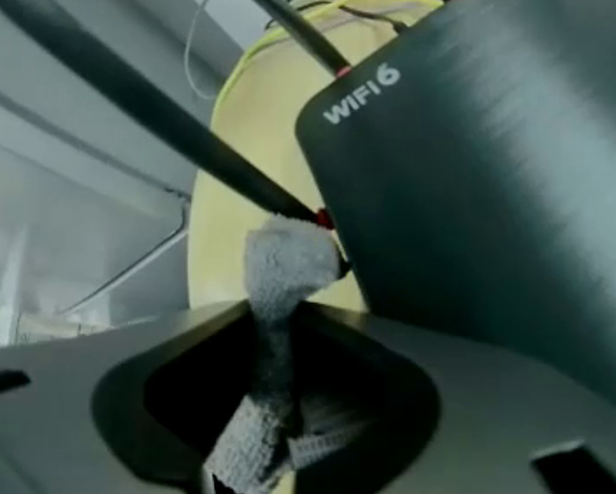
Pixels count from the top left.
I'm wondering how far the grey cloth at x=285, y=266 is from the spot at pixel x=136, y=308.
49.9cm

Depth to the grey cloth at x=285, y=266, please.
10.7cm

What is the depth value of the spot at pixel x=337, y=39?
18.1cm

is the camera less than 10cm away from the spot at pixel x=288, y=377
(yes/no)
No

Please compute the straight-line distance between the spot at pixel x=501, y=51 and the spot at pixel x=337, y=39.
15.5cm

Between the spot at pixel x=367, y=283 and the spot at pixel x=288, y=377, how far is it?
5.7cm

